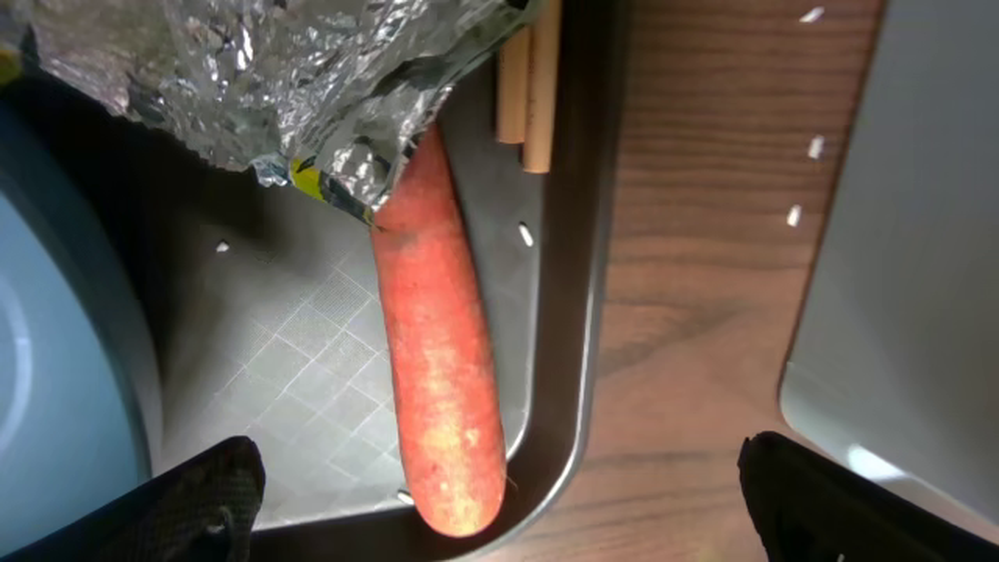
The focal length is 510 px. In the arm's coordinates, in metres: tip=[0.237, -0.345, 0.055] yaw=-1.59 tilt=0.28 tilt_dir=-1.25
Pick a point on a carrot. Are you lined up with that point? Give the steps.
Carrot: at (453, 447)
Spot straight below the gripper: (464, 372)
Error right in the image ≈ -0.004 m
Error up in the image ≈ -0.020 m
Image right, in the arm's axes = (cos(yaw), sin(yaw)) = (cos(-1.59), sin(-1.59)) = (-0.019, -1.000)
Image up, in the arm's axes = (-sin(yaw), cos(yaw)) = (1.000, -0.019)
Move = error right * image right + error up * image up = -0.004 * (-0.019, -1.000) + (-0.020) * (1.000, -0.019) = (-0.020, 0.004) m
New position = tip + move = (0.237, -0.345) + (-0.020, 0.004) = (0.217, -0.341) m
Length of the move = sqrt((-0.020)^2 + 0.004^2) = 0.02040 m
Lined up (within 0.02 m)? 0.02040 >= 0.02, so no
